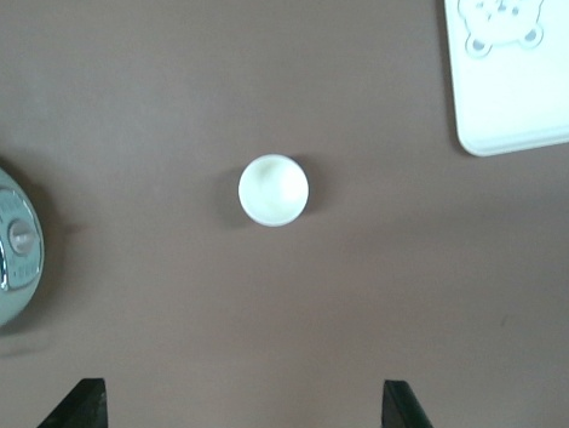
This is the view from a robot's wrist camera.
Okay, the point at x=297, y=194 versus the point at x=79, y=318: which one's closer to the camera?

The point at x=297, y=194

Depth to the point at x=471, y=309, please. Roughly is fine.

63 cm

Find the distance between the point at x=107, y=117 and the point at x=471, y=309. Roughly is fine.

54 cm

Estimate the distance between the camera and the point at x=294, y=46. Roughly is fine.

58 cm

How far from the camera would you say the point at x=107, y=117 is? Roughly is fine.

59 cm

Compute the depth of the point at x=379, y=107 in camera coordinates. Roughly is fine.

59 cm

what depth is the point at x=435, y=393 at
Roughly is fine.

65 cm

